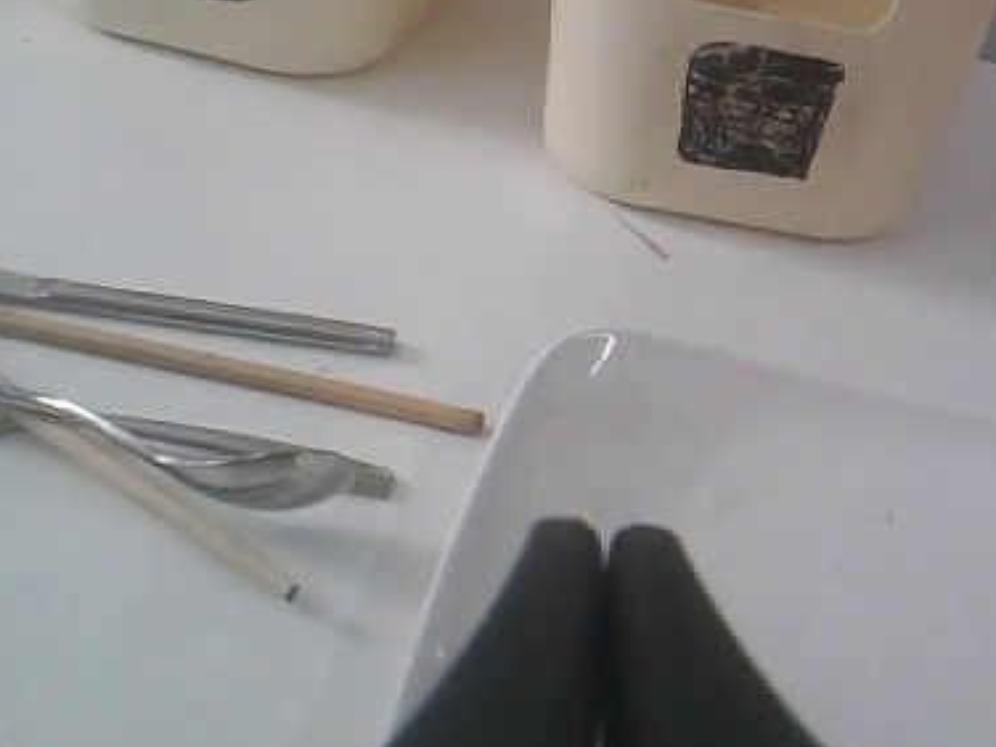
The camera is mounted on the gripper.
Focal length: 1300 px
Operator: From the wrist camera view, how far is the plate at (x=954, y=637) from the fingertips? A rough figure will do.
Robot: 26 cm
Operator: From the wrist camera view, how far is the cutlery at (x=117, y=335) from the fingertips? A rough figure will do.
Robot: 33 cm
